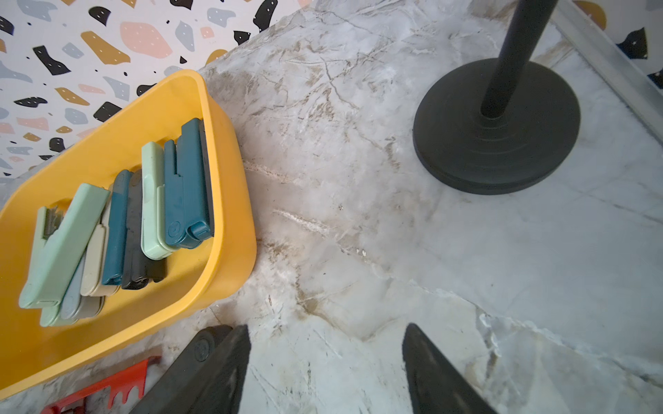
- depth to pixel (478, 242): 17.6 cm
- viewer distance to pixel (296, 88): 29.2 cm
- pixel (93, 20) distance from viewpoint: 32.4 cm
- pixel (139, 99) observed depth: 27.2 cm
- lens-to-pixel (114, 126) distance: 28.5 cm
